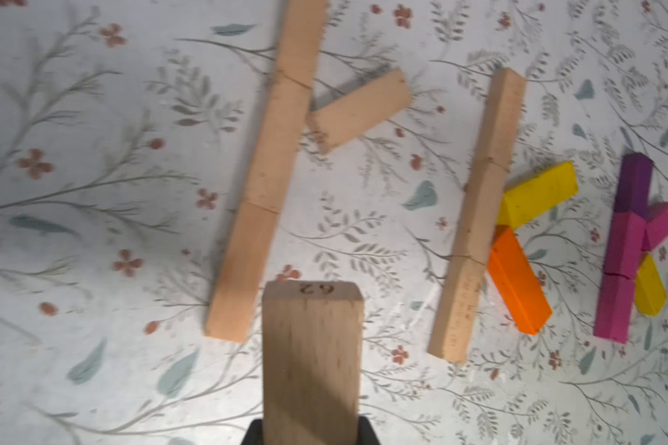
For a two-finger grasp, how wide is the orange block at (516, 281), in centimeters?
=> 3.2 cm.
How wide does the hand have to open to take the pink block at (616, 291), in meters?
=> 0.033 m.
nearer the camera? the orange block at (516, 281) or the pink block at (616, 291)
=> The orange block.
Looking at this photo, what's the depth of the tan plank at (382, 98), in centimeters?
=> 21.2 cm.
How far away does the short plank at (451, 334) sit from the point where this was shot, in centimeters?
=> 23.4 cm.
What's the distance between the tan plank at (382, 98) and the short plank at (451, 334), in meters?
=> 0.165 m.
